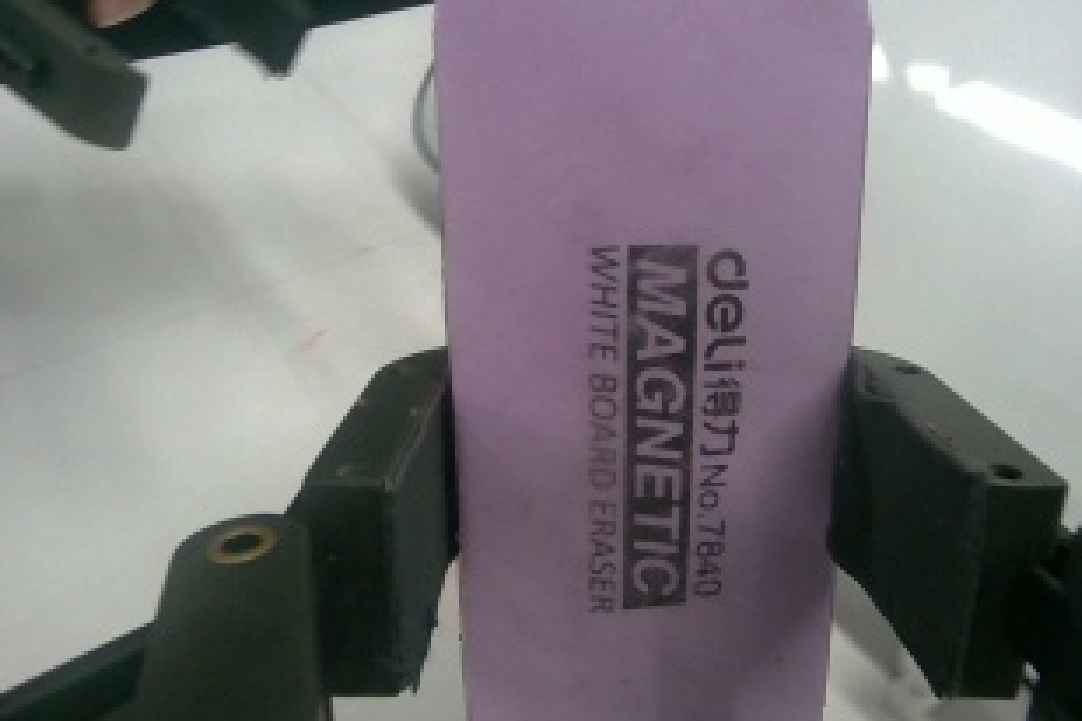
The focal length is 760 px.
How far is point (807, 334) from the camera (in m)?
0.088
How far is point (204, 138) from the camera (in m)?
0.383
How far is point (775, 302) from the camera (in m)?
0.087
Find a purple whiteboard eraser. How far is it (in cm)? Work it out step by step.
Pixel: (656, 68)
Opposite edges: (453, 363), (845, 363)
Apparent size = 845 - 453 = 392 px
Actual size ≈ 4.6 cm
Distance = focal length × actual size / apparent size = 760 × 4.6 / 392 = 8.9 cm
